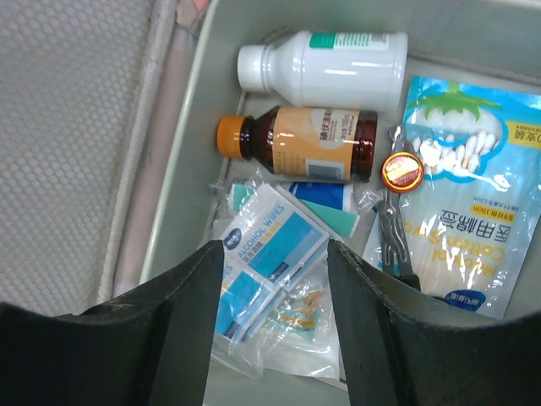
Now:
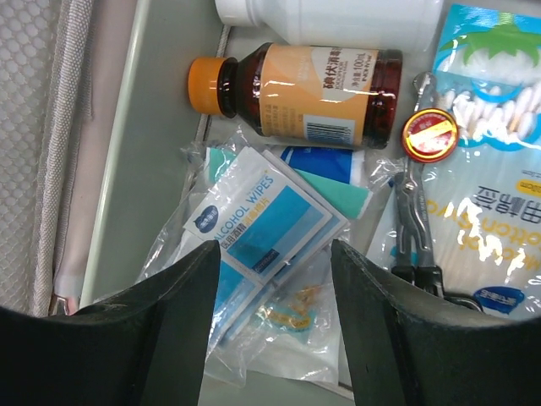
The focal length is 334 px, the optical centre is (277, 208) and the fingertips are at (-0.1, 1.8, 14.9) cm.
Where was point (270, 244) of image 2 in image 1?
[281, 258]
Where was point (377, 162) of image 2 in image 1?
[363, 193]
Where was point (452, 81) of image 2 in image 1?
[418, 131]
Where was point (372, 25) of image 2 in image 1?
[354, 94]
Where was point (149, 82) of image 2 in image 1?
[191, 137]
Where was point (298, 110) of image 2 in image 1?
[302, 155]
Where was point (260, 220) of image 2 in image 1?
[274, 239]
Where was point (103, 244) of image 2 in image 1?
[154, 259]
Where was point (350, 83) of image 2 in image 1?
[339, 136]
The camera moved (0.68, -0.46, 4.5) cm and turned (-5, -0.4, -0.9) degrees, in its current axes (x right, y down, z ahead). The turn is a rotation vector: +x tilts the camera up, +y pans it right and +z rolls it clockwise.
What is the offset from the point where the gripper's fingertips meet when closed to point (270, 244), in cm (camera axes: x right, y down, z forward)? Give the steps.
In image 1: (281, 258)
Lens distortion: small
Without the rotation = (281, 258) rotated by (5, 0.4, 0.9) degrees = (283, 229)
Shift in y = 229 − 244 = -15 px
Pixels from centre = 229 − 208 = 21 px
Depth = (focal length × move down − pixels from centre × move ahead) / shift = (334 × (-0.46) − 21 × 4.5) / (-15) = (-153.64 − 94.5) / (-15) = -248.14 / (-15) = 16.5 cm
Right of the camera = (x − centre x) × depth / focal length = (270 − 277) × 16.5 / 334 = -0.3 cm
Down from the camera = (y − centre y) × depth / focal length = (244 − 208) × 16.5 / 334 = 1.8 cm
Offset = (right, down, depth) − fingertips = (-0.3, 1.8, 16.5) − (-0.1, 1.8, 14.9) = (-0.2, 0.0, 1.6) cm
Between the fingers? maybe
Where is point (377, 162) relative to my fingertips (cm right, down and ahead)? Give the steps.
In image 1: (363, 193)
Lens distortion: small, but the point shifts too little to triangulate reliably
Estimated depth ≈ 15.9 cm
Right of the camera = (x − centre x) × depth / focal length = (377 − 277) × 15.9 / 334 = 4.8 cm
Down from the camera = (y − centre y) × depth / focal length = (162 − 208) × 15.9 / 334 = -2.2 cm
Offset = (right, down, depth) − fingertips = (4.8, -2.2, 15.9) − (-0.1, 1.8, 14.9) = (4.9, -4.0, 1.0) cm
Between the fingers? no
